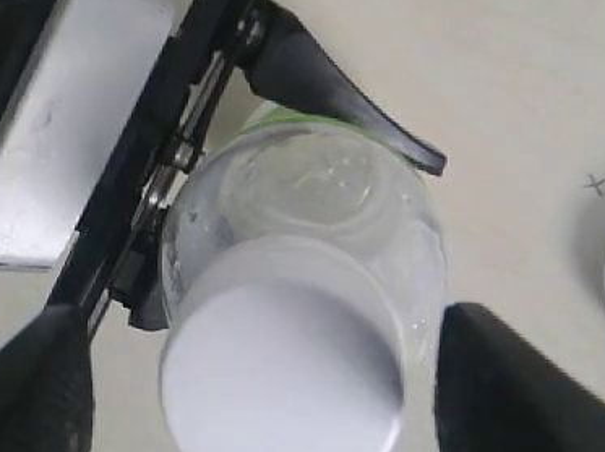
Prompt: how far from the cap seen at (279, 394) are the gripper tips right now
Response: About 0.8 cm from the cap seen at (279, 394).

